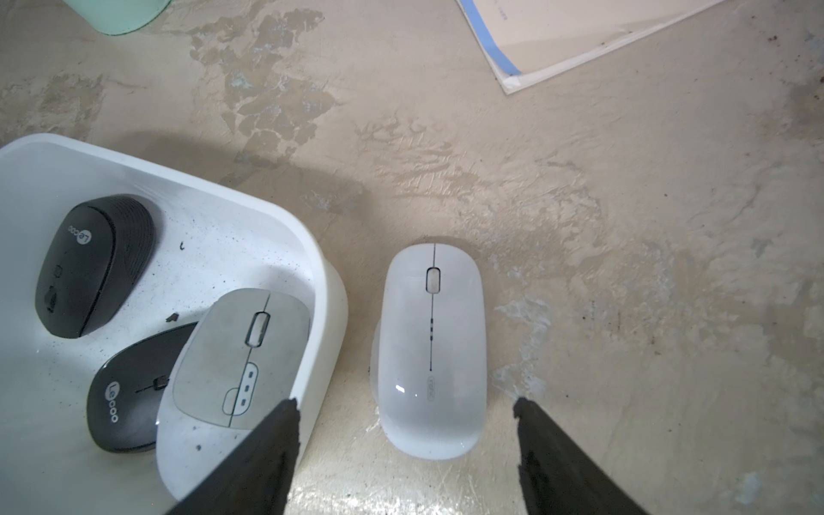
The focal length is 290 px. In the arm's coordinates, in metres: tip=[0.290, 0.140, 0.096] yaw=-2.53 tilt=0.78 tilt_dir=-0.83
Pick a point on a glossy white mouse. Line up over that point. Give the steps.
Glossy white mouse: pixel (430, 339)
Where the gripper would land: (422, 398)
Gap right in the picture ~ 0.005 m
Gap up in the picture ~ 0.026 m
Picture right, in the arm's axes = (cos(yaw), sin(yaw)) = (cos(-2.53), sin(-2.53)) = (-0.819, -0.574)
Picture up, in the arm's axes = (-sin(yaw), cos(yaw)) = (0.574, -0.819)
Move = gap right * picture right + gap up * picture up = 0.005 * (-0.819, -0.574) + 0.026 * (0.574, -0.819) = (0.011, -0.024) m
New position = tip + move = (0.290, 0.140) + (0.011, -0.024) = (0.301, 0.116) m
Length of the move = sqrt(0.011**2 + (-0.024)**2) = 0.026 m
Lined up before moving (within 0.02 m)? 0.026 >= 0.02, so no
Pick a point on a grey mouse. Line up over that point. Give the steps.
Grey mouse: pixel (240, 352)
Where the gripper would land: (422, 398)
Gap right in the picture ~ -0.095 m
Gap up in the picture ~ 0.019 m
Picture right, in the arm's axes = (cos(yaw), sin(yaw)) = (cos(-2.53), sin(-2.53)) = (-0.819, -0.574)
Picture up, in the arm's axes = (-sin(yaw), cos(yaw)) = (0.574, -0.819)
Move = gap right * picture right + gap up * picture up = -0.095 * (-0.819, -0.574) + 0.019 * (0.574, -0.819) = (0.089, 0.039) m
New position = tip + move = (0.290, 0.140) + (0.089, 0.039) = (0.379, 0.179) m
Length of the move = sqrt(0.089**2 + 0.039**2) = 0.097 m
Lined up before moving (within 0.02 m)? 0.097 >= 0.02, so no
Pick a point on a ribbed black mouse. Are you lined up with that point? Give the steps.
Ribbed black mouse: pixel (93, 263)
Where the gripper would land: (422, 398)
Gap right in the picture ~ -0.216 m
Gap up in the picture ~ 0.071 m
Picture right, in the arm's axes = (cos(yaw), sin(yaw)) = (cos(-2.53), sin(-2.53)) = (-0.819, -0.574)
Picture up, in the arm's axes = (-sin(yaw), cos(yaw)) = (0.574, -0.819)
Move = gap right * picture right + gap up * picture up = -0.216 * (-0.819, -0.574) + 0.071 * (0.574, -0.819) = (0.218, 0.066) m
New position = tip + move = (0.290, 0.140) + (0.218, 0.066) = (0.508, 0.206) m
Length of the move = sqrt(0.218**2 + 0.066**2) = 0.228 m
Lined up (within 0.02 m)? 0.228 >= 0.02, so no
